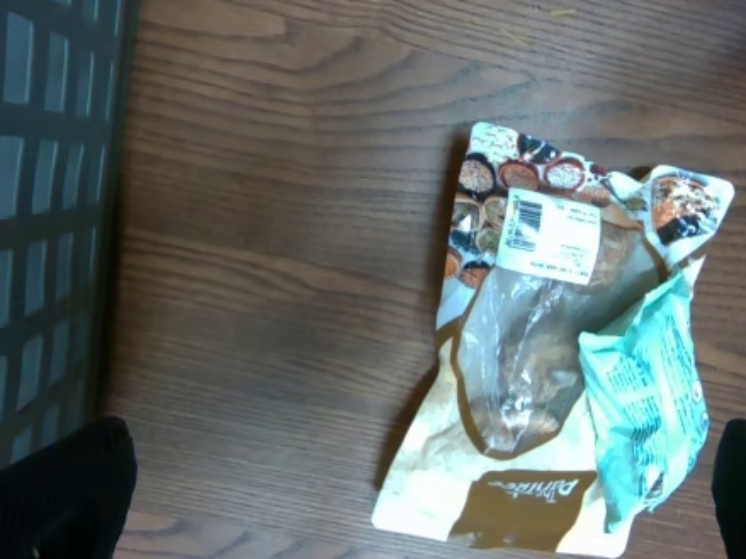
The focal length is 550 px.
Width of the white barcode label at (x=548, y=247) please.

49 millimetres.

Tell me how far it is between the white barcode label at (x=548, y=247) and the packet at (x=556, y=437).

103 millimetres.

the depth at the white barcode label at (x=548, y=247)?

275 millimetres.

